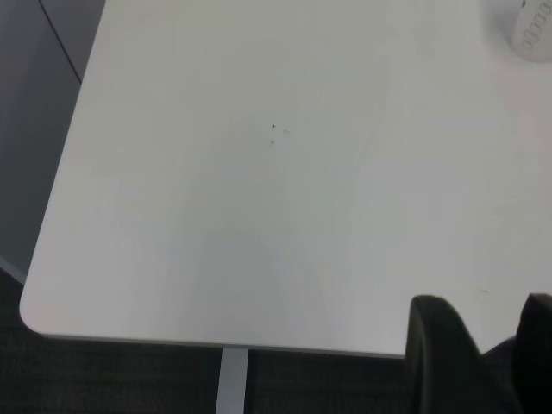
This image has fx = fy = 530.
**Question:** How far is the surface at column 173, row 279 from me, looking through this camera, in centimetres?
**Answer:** Roughly 48.6cm from the viewpoint.

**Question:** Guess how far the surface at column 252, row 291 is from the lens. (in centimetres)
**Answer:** The camera is 47.9cm from the surface at column 252, row 291.

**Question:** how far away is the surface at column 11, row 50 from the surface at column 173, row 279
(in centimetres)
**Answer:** That's roughly 54.1cm.

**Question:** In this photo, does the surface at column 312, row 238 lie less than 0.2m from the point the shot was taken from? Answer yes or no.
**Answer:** No

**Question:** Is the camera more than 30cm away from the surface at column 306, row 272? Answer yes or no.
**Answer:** Yes

